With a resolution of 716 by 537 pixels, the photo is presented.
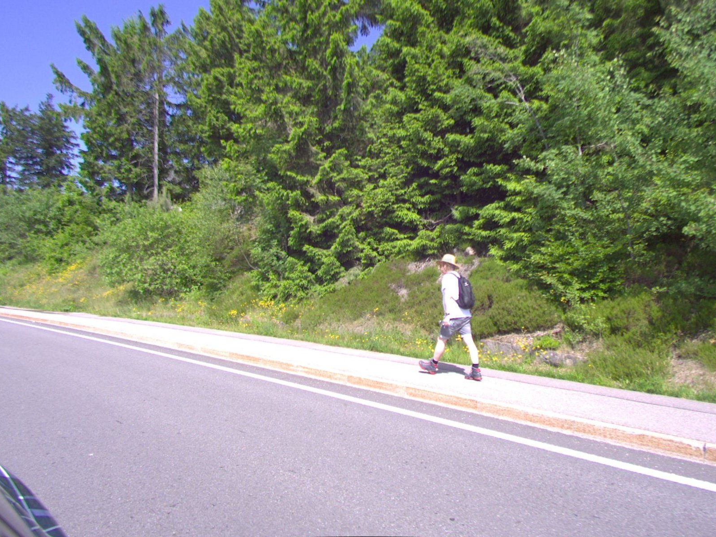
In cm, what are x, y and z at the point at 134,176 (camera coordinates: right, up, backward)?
(-1503, 601, -3039)

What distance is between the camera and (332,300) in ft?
41.2

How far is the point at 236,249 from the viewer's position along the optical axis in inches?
822

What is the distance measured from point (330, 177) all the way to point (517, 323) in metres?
7.99

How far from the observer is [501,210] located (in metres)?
11.1

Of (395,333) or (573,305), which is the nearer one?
(573,305)

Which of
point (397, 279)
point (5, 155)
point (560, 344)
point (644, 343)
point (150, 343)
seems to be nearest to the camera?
point (644, 343)

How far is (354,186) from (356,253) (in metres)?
2.18

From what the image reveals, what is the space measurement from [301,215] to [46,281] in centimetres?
2210

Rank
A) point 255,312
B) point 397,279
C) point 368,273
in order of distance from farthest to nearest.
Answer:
point 255,312, point 368,273, point 397,279

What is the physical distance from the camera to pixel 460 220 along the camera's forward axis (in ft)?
44.7

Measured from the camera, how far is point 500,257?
1087cm

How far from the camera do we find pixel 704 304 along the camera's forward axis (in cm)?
704

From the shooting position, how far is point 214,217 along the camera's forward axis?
1710 cm

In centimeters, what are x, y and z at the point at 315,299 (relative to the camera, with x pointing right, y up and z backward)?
(-128, -91, -1352)

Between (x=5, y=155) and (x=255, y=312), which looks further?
(x=5, y=155)

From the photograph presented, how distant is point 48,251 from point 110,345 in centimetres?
2589

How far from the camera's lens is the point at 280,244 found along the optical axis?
1609cm

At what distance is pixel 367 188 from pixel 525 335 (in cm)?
692

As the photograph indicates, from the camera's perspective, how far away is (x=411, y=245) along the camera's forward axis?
1342 centimetres

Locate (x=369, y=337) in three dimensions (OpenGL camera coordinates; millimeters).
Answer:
(287, -1631, -10929)

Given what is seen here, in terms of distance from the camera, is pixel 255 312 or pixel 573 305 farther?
pixel 255 312

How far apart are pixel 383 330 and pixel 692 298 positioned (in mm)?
6054
